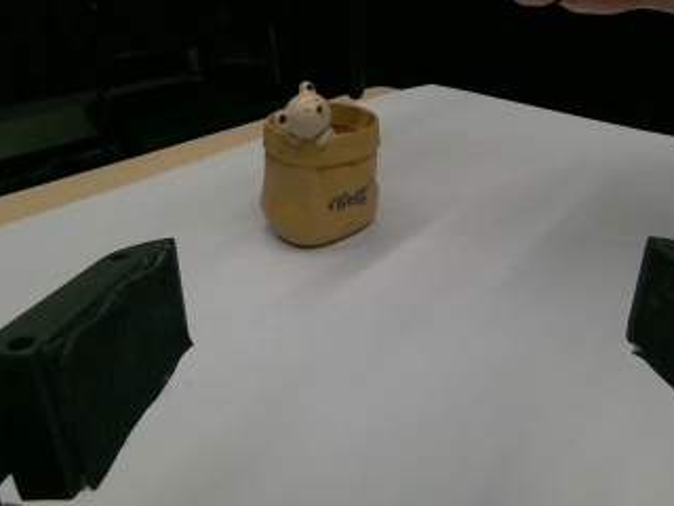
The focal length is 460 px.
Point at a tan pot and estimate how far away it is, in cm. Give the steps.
Location: (321, 184)
Endpoints: (266, 174), (373, 174)
Apparent size = 373 − 266 = 107 px
True size ≈ 7.2 cm
Distance from the camera = focal length × true size / apparent size = 460 × 7.2 / 107 = 31.0 cm
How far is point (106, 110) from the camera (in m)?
1.234
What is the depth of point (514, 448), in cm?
19.6
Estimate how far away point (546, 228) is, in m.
0.350
